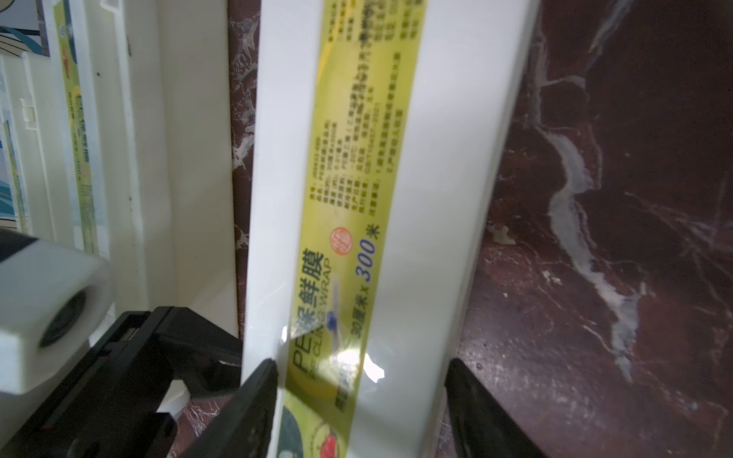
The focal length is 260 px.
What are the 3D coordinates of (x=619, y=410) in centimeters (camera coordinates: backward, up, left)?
(-12.3, -8.3, -12.5)

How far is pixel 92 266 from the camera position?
10.1 centimetres

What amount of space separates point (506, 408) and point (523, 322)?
5.1 cm

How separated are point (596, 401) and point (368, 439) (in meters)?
0.124

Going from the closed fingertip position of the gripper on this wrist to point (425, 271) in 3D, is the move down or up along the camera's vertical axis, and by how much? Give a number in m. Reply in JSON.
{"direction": "up", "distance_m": 0.039}

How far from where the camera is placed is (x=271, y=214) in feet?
0.296

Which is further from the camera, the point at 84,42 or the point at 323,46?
the point at 84,42

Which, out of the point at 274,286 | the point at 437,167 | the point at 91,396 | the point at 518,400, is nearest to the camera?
the point at 437,167

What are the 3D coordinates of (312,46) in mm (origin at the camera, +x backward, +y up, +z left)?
(-74, 48, 14)

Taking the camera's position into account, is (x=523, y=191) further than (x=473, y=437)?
Yes

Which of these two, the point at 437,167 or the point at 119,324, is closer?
the point at 437,167

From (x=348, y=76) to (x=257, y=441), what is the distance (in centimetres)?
10.4

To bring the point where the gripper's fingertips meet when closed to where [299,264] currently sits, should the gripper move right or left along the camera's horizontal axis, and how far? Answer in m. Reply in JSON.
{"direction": "left", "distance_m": 0.021}

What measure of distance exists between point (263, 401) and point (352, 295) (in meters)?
0.043

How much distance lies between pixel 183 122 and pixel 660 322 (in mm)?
301

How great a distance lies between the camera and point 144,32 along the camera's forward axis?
16.7cm

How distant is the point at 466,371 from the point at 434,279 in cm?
3.7

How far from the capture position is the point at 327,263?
0.082 meters

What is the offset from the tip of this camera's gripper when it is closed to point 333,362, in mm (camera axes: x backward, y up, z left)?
(11, 9, 9)

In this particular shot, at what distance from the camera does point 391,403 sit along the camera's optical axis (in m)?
0.078

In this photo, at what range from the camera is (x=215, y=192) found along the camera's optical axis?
22.5 centimetres

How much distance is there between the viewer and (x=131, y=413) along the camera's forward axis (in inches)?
5.14

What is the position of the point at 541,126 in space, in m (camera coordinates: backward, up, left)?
(-0.126, 0.045, -0.089)

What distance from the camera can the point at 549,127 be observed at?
0.407 ft

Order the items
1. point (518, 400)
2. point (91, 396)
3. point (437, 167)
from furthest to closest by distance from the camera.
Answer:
point (518, 400), point (91, 396), point (437, 167)

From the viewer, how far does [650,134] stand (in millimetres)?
108

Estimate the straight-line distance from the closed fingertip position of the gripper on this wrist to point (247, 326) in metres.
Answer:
0.048
